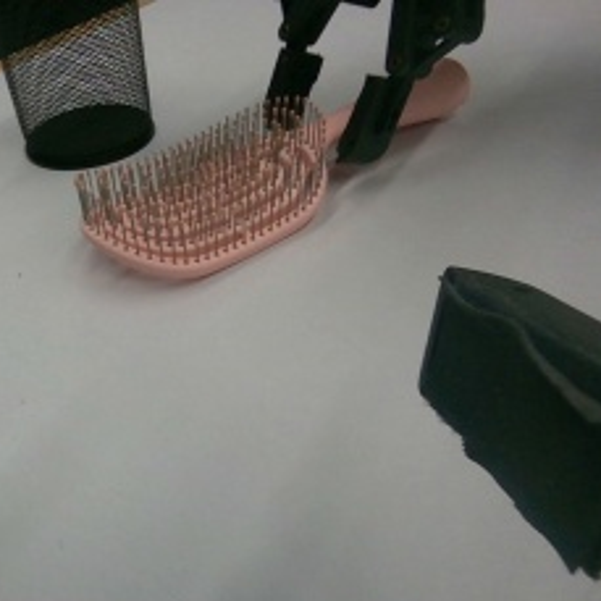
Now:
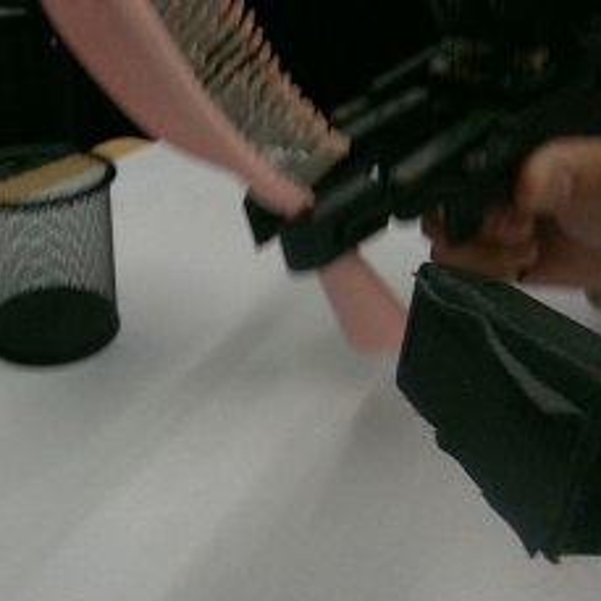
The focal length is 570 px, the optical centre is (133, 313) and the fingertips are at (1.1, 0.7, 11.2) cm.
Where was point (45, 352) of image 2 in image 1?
[83, 156]
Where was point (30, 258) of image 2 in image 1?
[67, 87]
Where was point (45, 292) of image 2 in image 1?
[83, 110]
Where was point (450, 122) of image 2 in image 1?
out of view
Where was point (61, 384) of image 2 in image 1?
[97, 184]
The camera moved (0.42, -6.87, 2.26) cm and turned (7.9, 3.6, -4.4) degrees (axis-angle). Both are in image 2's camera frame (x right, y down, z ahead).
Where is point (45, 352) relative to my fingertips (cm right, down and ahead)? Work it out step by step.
Match in image 1: (83, 156)
Lens distortion: small
Corrected for the turn = (83, 156) rotated by (-7.9, -3.6, 4.4) degrees = (58, 233)
Disparity in y = 233 - 352 = -119 px
Pixels from centre = 233 - 313 = -80 px
Depth = (focal length * move down - pixels from centre * move ahead) / disparity = (570 * (-6.87) - (-80) * 2.26) / (-119) = (-3915.9 - (-180.8)) / (-119) = -3735.1 / (-119) = 31.4 cm
Right of the camera = (x - centre x) * depth / focal length = (45 - 133) * 31.4 / 570 = -4.8 cm
Down from the camera = (y - centre y) * depth / focal length = (352 - 313) * 31.4 / 570 = 2.1 cm
Offset = (right, down, depth) - fingertips = (-4.8, 2.1, 31.4) - (1.1, 0.7, 11.2) = (-5.9, 1.4, 20.2) cm
Between the fingers? no
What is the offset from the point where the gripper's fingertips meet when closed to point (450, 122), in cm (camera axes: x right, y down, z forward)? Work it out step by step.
Match in image 1: out of view, so can't triangulate
Depth by eye ~ 22.5 cm
Right of the camera = (x - centre x) * depth / focal length = (450 - 133) * 22.5 / 570 = 12.5 cm
Down from the camera = (y - centre y) * depth / focal length = (122 - 313) * 22.5 / 570 = -7.5 cm
Offset = (right, down, depth) - fingertips = (12.5, -7.5, 22.5) - (1.1, 0.7, 11.2) = (11.4, -8.2, 11.3) cm
Between the fingers? no
